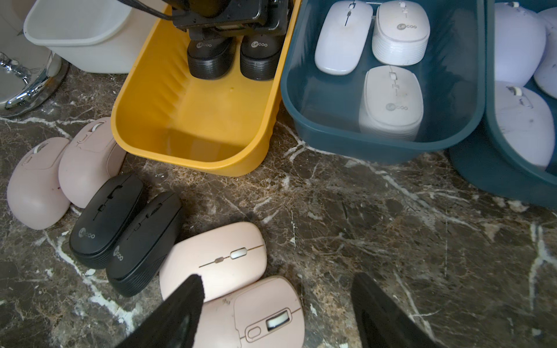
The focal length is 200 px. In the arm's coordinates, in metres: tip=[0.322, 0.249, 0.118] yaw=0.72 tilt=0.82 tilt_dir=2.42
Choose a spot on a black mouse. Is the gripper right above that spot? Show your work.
Black mouse: at (119, 199)
Going straight down, the gripper lands at: (293, 266)
Gap right in the image ≈ -0.190 m
Gap up in the image ≈ 0.061 m
Image right, in the arm's axes = (cos(yaw), sin(yaw)) = (cos(0.72), sin(0.72)) = (0.752, 0.659)
Image up, in the arm's axes = (-sin(yaw), cos(yaw)) = (-0.659, 0.752)
Move = gap right × image right + gap up × image up = -0.190 × (0.752, 0.659) + 0.061 × (-0.659, 0.752) = (-0.183, -0.079) m
Goal = tip + move = (0.322, 0.249) + (-0.183, -0.079) = (0.139, 0.170) m
Distance to move = √((-0.183)² + (-0.079)²) = 0.199 m
Lined up (within 0.02 m)? 0.199 ≥ 0.02, so no
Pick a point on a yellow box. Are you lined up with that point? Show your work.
Yellow box: at (186, 121)
Going straight down, the gripper lands at: (293, 266)
Gap right in the image ≈ -0.138 m
Gap up in the image ≈ 0.162 m
Image right, in the arm's axes = (cos(yaw), sin(yaw)) = (cos(0.72), sin(0.72)) = (0.752, 0.659)
Image up, in the arm's axes = (-sin(yaw), cos(yaw)) = (-0.659, 0.752)
Move = gap right × image right + gap up × image up = -0.138 × (0.752, 0.659) + 0.162 × (-0.659, 0.752) = (-0.211, 0.031) m
Goal = tip + move = (0.322, 0.249) + (-0.211, 0.031) = (0.111, 0.280) m
Distance to move = √((-0.211)² + 0.031²) = 0.213 m
Lined up (within 0.02 m)? 0.213 ≥ 0.02, so no
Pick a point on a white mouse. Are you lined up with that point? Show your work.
White mouse: at (347, 23)
Going straight down, the gripper lands at: (293, 266)
Gap right in the image ≈ 0.073 m
Gap up in the image ≈ 0.258 m
Image right, in the arm's axes = (cos(yaw), sin(yaw)) = (cos(0.72), sin(0.72)) = (0.752, 0.659)
Image up, in the arm's axes = (-sin(yaw), cos(yaw)) = (-0.659, 0.752)
Move = gap right × image right + gap up × image up = 0.073 × (0.752, 0.659) + 0.258 × (-0.659, 0.752) = (-0.115, 0.242) m
Goal = tip + move = (0.322, 0.249) + (-0.115, 0.242) = (0.207, 0.491) m
Distance to move = √((-0.115)² + 0.242²) = 0.268 m
Lined up (within 0.02 m)? 0.268 ≥ 0.02, so no
